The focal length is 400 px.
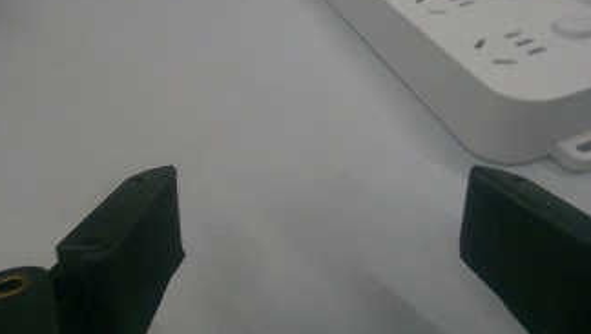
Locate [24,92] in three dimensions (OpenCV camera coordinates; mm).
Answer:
(-150, -41, 210)

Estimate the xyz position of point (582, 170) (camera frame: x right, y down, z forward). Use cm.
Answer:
(10.2, 0.1, 14.5)

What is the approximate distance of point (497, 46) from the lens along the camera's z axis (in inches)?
5.83

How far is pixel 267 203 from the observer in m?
0.15

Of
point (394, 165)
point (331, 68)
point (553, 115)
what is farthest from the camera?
point (331, 68)

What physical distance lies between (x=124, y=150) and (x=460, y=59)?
14.3cm

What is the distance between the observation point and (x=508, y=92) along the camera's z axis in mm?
132

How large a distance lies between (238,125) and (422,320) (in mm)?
109

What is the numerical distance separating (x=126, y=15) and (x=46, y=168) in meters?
0.14

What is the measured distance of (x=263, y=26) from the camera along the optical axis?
0.23 metres

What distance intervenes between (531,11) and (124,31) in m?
0.22

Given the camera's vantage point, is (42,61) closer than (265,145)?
No

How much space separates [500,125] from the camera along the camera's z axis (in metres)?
0.14

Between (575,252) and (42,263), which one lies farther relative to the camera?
(42,263)

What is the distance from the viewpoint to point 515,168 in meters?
0.15

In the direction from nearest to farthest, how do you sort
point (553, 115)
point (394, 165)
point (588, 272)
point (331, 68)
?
point (588, 272) → point (553, 115) → point (394, 165) → point (331, 68)

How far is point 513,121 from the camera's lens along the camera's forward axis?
5.41 inches

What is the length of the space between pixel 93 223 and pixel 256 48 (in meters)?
0.17

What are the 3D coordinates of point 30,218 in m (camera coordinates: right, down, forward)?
(-0.106, 0.020, 0.152)

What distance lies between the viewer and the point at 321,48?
0.704 feet

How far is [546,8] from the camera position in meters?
0.16

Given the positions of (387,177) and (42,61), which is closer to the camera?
(387,177)
